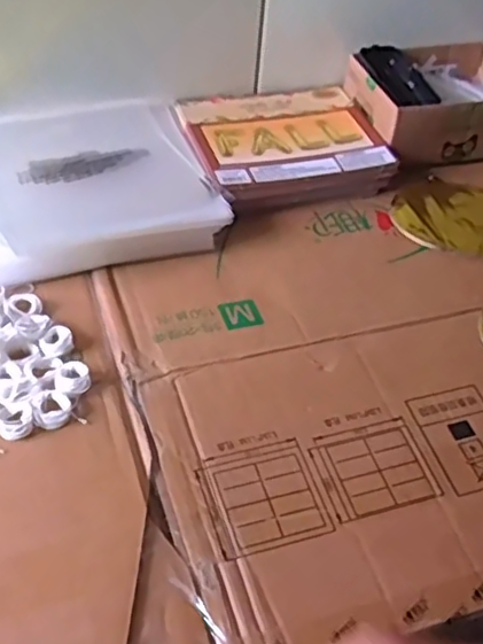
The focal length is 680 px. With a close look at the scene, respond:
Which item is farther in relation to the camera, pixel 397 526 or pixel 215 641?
pixel 397 526

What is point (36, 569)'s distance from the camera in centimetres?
42.5

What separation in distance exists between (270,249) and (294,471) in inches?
9.62

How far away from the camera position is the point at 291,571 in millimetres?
443

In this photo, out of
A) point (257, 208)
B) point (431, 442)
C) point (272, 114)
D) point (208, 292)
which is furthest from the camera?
point (272, 114)

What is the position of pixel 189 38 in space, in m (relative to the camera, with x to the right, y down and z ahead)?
(-0.054, -0.292, 0.762)

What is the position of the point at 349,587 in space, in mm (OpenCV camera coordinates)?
(73, 179, 440)

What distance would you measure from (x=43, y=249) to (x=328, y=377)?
10.88 inches

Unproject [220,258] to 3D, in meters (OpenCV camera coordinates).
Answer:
(-0.019, -0.056, 0.648)

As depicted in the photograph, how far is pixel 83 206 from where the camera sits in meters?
0.66

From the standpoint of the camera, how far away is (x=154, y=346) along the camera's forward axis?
569mm

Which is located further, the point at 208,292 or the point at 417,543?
the point at 208,292

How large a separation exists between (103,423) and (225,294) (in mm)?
175

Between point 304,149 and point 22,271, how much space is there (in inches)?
12.74

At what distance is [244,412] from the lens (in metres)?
0.53

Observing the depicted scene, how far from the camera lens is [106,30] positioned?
71.3cm

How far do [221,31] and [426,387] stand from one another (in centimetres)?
45.2

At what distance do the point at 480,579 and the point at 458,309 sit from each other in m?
0.27

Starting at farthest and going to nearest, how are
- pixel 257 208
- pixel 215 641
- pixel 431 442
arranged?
pixel 257 208 > pixel 431 442 > pixel 215 641

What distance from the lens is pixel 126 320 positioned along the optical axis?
590 mm

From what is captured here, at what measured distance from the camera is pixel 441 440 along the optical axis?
20.85 inches

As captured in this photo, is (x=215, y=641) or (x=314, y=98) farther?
(x=314, y=98)

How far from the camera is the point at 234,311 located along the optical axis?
606 mm
